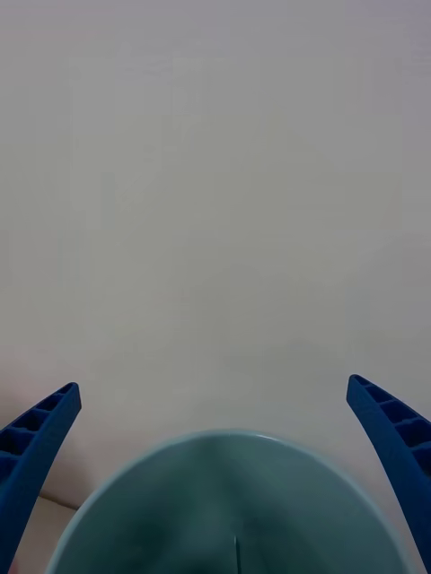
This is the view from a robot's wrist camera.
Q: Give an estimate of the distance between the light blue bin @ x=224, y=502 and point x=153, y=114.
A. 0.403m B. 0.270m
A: B
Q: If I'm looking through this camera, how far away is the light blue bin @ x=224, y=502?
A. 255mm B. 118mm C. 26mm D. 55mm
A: A
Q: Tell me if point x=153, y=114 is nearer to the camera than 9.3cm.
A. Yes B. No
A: B
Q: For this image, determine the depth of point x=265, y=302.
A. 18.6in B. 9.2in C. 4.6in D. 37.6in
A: B
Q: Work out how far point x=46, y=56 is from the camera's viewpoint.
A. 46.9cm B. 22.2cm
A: B
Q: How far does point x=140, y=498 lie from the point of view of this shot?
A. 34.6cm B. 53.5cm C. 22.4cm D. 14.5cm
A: C
